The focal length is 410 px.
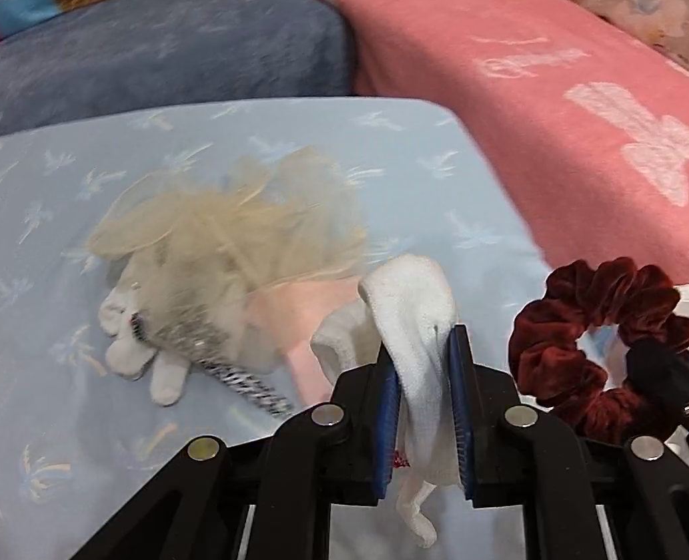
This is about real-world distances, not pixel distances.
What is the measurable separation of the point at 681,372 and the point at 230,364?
242 mm

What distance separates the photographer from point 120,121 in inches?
15.41

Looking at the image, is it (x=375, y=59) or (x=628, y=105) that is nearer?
(x=628, y=105)

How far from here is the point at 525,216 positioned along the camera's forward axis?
486mm

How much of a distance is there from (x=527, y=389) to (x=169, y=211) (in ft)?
0.77

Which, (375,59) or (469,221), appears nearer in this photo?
(469,221)

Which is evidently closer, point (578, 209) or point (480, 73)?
point (578, 209)

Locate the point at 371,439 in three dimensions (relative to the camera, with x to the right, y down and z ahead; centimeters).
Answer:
(0.4, 3.3, 7.9)

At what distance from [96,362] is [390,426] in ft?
0.83

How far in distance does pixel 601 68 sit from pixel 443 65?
0.999 ft

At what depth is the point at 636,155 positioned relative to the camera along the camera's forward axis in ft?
1.24

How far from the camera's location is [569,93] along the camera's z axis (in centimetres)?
43.8

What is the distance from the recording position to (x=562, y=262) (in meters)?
0.46

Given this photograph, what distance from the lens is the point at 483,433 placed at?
0.245 feet

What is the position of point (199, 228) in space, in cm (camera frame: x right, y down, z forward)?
(-9.6, -3.1, 25.7)

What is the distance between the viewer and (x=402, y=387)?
11.0 cm

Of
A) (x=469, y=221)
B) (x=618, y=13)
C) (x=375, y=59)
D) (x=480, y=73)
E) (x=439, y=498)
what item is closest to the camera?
(x=439, y=498)

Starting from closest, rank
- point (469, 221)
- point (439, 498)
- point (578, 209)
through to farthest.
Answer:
point (439, 498), point (469, 221), point (578, 209)

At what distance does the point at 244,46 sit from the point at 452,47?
0.33 metres

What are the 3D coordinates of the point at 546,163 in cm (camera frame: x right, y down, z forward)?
(23.5, -13.5, 42.5)

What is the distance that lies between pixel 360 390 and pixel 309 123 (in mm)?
371

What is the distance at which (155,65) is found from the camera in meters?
0.49

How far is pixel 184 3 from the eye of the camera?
61.7 centimetres
